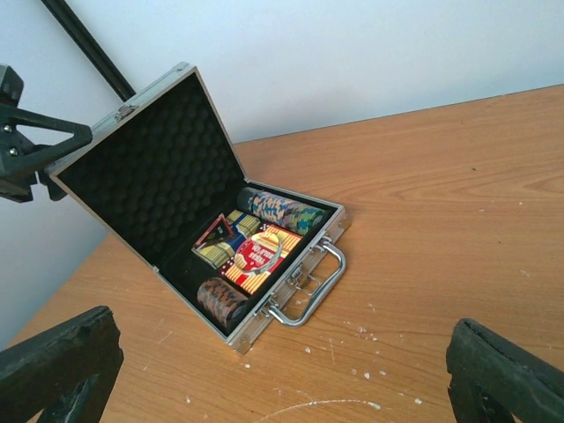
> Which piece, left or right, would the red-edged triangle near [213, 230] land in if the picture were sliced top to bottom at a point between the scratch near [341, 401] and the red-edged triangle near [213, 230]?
left
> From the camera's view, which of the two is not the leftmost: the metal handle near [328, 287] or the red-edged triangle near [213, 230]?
the metal handle
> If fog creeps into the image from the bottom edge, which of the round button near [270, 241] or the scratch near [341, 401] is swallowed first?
the scratch
